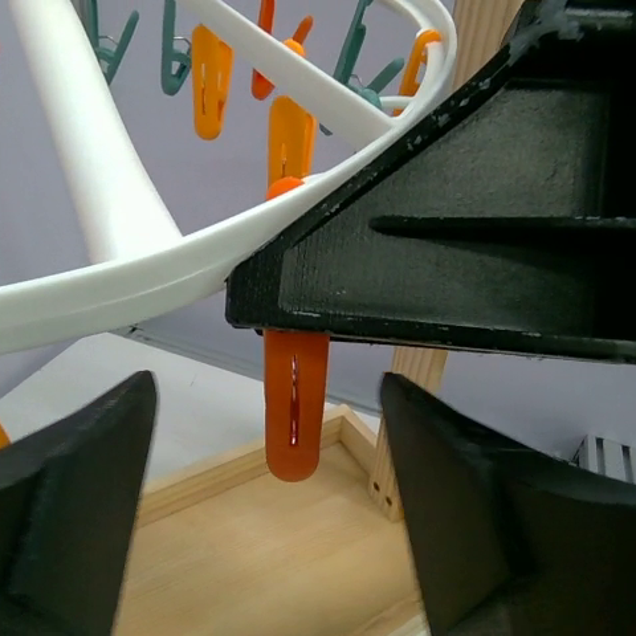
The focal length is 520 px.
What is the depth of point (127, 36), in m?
0.633
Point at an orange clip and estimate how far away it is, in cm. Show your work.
Pixel: (211, 53)
Endpoints: (192, 82), (229, 82)
Size in pixels = 229 - 192 = 37 px
Actual size ~ 2.1 cm
Depth = focal length * actual size / size in pixels = 520 * 2.1 / 37 = 29.5 cm
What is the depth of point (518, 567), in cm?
6.9
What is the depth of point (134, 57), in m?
0.661
